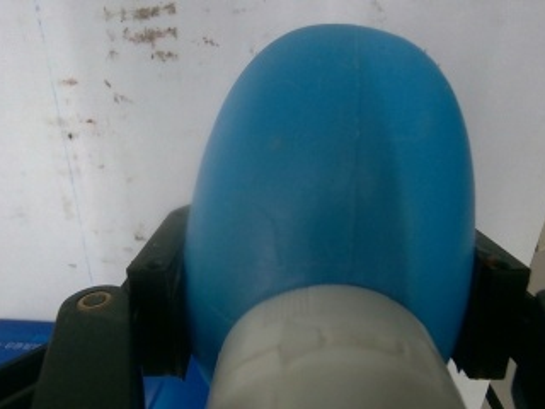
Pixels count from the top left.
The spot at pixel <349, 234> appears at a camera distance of 6.9 cm.
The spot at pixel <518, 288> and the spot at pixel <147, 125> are 21.2 cm apart.
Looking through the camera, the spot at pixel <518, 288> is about 7.7 cm away.
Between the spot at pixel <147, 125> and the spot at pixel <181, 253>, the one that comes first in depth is the spot at pixel <181, 253>.
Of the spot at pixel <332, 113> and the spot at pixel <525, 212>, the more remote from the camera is the spot at pixel <525, 212>.
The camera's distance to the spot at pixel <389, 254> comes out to 7.0 cm.
